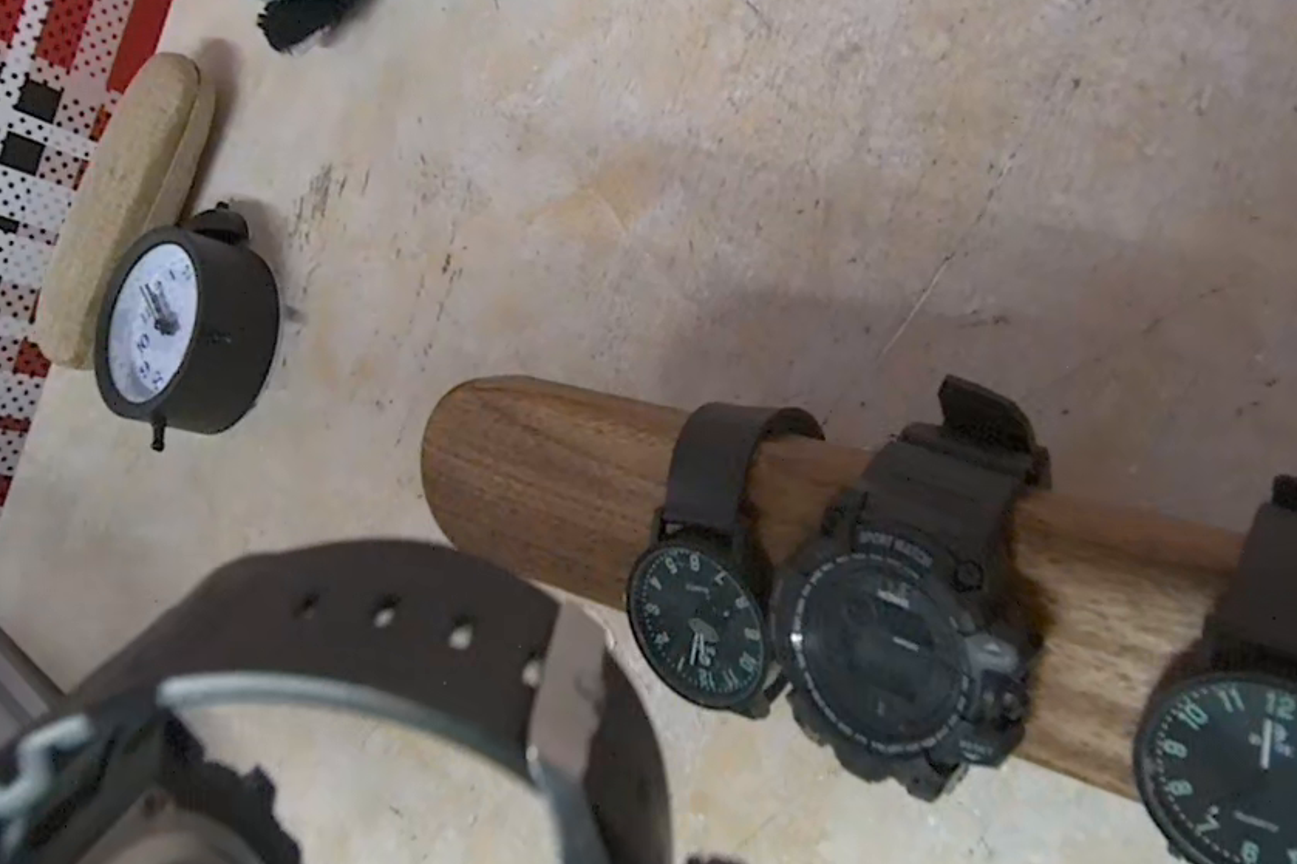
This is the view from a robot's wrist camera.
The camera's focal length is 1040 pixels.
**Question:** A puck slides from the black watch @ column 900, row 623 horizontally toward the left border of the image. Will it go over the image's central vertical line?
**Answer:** Yes

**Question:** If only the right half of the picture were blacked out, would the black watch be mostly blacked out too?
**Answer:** Yes

